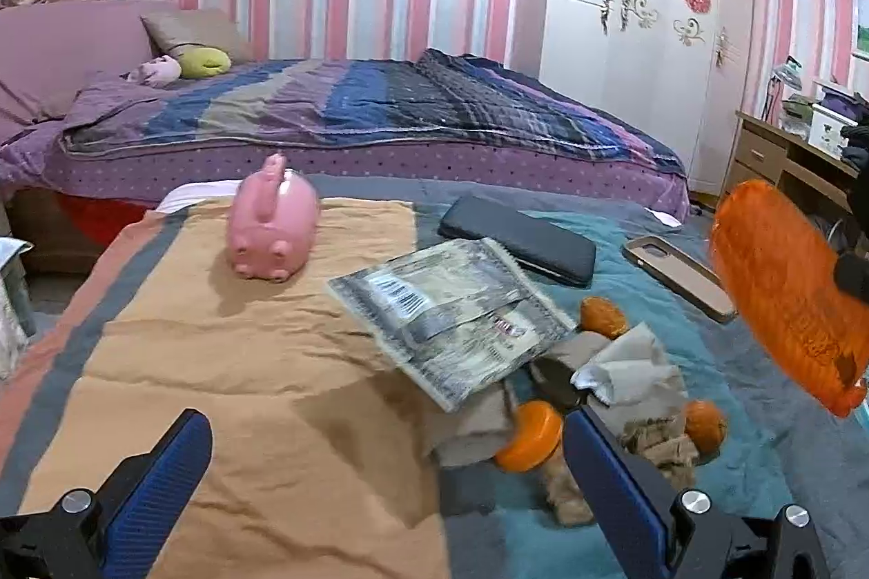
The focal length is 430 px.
To line the black wallet up vertically with the pink piggy bank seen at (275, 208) in the picture, must the black wallet slide to the left?
a: no b: yes
=> b
If the two objects switched spots, which would shift right in the camera's view, the black wallet or the pink piggy bank?
a: the black wallet b: the pink piggy bank
=> b
To move the brown phone case seen at (685, 276) farther from the middle of the picture, which way would it have to go, right or left?
a: left b: right
=> b
